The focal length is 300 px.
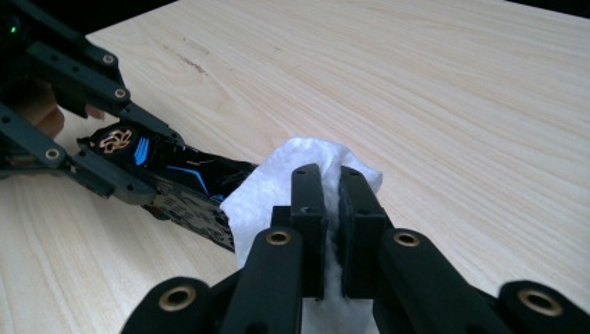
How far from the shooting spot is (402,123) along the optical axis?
24.0 cm

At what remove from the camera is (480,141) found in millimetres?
222

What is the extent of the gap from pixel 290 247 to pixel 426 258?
1.09 inches

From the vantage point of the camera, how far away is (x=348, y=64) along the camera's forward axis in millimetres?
300

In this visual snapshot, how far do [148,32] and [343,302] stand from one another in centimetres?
42.0

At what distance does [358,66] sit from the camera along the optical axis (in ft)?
0.977

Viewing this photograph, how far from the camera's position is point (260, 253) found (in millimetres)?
61

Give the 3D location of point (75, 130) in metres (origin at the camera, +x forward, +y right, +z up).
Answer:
(0.266, -0.194, 0.033)

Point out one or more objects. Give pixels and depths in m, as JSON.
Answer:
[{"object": "white wipe", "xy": [278, 183], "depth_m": 0.093}]

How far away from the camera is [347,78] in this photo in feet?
0.936

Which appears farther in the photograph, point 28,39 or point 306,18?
point 306,18

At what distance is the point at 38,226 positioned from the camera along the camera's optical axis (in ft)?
0.662

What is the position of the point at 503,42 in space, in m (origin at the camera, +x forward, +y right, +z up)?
(0.307, 0.213, 0.127)

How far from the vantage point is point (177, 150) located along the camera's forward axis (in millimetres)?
155

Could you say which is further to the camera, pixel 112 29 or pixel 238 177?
pixel 112 29

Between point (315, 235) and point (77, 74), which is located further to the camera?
point (77, 74)

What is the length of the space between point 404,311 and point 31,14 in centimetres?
21.2

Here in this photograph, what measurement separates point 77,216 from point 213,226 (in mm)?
114
